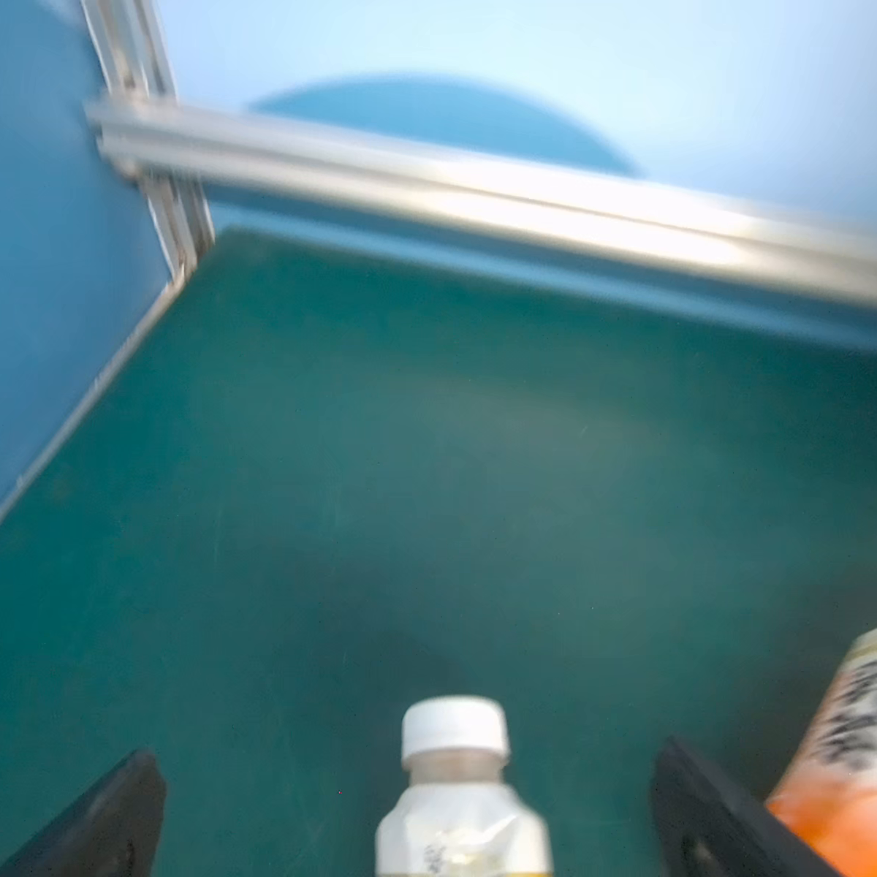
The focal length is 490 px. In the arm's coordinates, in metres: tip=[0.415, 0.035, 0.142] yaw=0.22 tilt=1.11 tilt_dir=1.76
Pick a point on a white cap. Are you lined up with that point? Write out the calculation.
White cap: at (455, 729)
Going straight down, the gripper lands at: (377, 818)
Error right in the image ≈ 0.028 m
Error up in the image ≈ 0.023 m
Image right, in the arm's axes = (cos(yaw), sin(yaw)) = (cos(0.22), sin(0.22)) = (0.976, 0.218)
Image up, in the arm's axes = (-sin(yaw), cos(yaw)) = (-0.218, 0.976)
Move = error right × image right + error up × image up = 0.028 × (0.976, 0.218) + 0.023 × (-0.218, 0.976) = (0.022, 0.029) m
Target = tip + move = (0.415, 0.035) + (0.022, 0.029) = (0.437, 0.064) m
Distance to move = √(0.022² + 0.029²) = 0.036 m
Lined up (within 0.02 m)? 0.036 ≥ 0.02, so no
